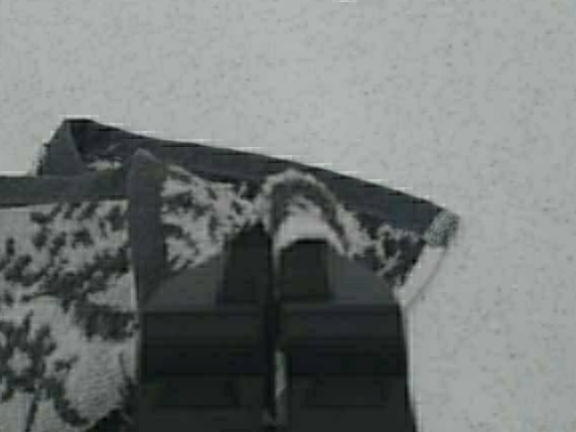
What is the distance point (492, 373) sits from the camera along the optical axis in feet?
0.675

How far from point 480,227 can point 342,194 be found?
0.179 feet

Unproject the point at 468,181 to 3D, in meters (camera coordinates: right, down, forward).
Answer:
(0.068, -0.013, 0.240)

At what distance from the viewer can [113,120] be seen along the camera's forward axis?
11.36 inches

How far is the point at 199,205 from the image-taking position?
245 mm

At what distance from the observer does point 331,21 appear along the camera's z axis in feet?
0.956

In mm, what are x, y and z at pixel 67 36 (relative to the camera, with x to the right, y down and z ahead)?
(-110, -90, 321)

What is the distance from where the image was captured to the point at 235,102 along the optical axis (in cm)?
28.0

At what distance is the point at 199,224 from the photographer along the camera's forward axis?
0.242m

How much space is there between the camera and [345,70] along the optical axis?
0.906 feet

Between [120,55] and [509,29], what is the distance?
17.8 centimetres

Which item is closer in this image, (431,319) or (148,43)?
(431,319)

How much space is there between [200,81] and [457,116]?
0.375ft

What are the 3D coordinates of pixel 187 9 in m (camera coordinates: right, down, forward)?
(-0.049, -0.101, 0.314)

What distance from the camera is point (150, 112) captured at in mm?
286

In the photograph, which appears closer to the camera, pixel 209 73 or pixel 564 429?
pixel 564 429

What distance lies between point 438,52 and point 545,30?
0.045 m

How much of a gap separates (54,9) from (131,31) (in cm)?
5.1

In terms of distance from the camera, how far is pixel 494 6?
0.278 meters

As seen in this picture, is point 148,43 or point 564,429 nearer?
point 564,429

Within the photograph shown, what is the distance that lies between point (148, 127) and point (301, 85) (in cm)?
6.9
